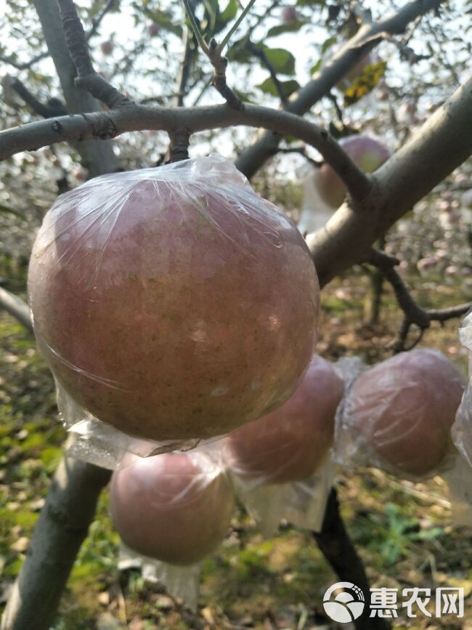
Q: Is the blurry apple in background at column 405, row 410 nearer the camera than the point at column 161, row 222 is? True or false?
A: false
Q: What's the camera depth reading for the point at column 66, row 232, in inches? Number only.
A: 11.0
Q: From where this photo was taken, how far away is the point at column 192, row 343, in inches? Number only.
A: 10.4
